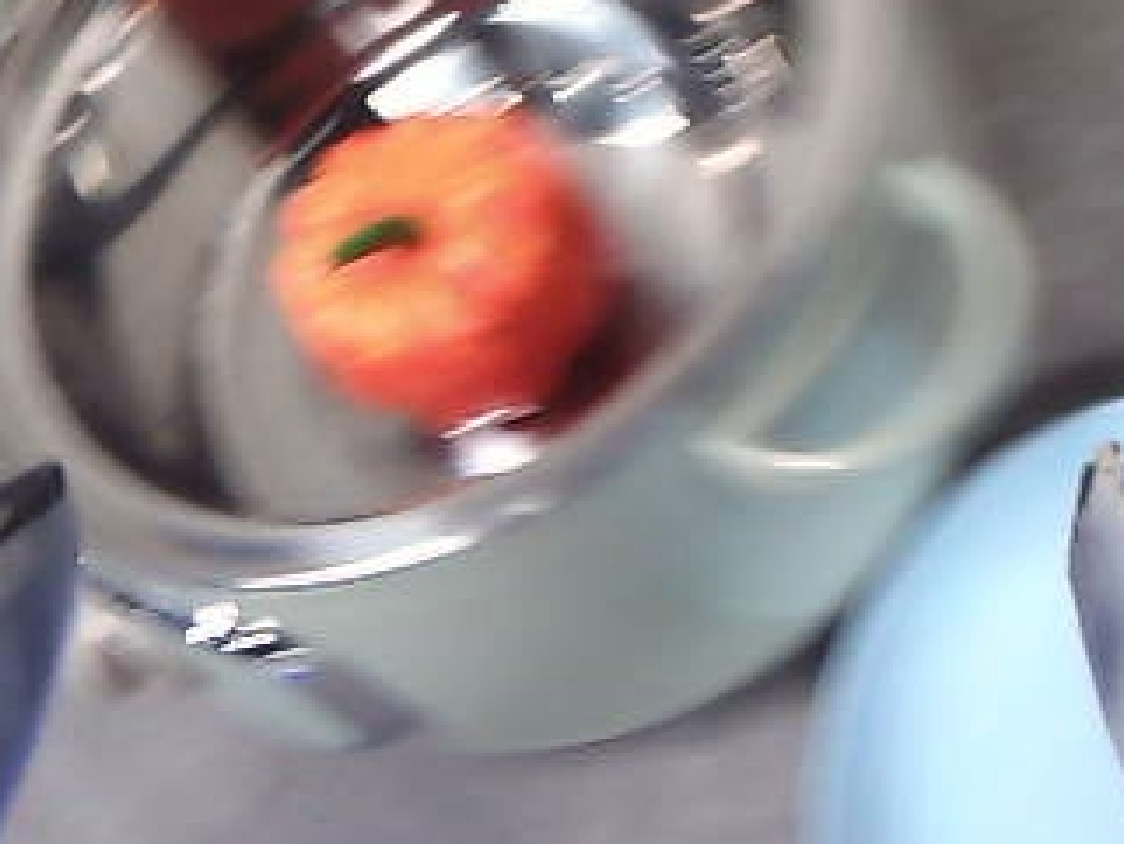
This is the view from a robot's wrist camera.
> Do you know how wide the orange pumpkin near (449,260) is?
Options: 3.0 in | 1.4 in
3.0 in
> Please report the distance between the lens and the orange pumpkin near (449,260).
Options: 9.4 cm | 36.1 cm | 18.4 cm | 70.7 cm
36.1 cm
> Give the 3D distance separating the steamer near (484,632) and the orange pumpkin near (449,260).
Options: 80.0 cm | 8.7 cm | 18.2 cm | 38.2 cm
8.7 cm
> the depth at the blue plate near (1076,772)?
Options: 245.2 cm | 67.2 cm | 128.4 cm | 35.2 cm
35.2 cm
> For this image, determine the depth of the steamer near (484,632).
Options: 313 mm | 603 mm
313 mm
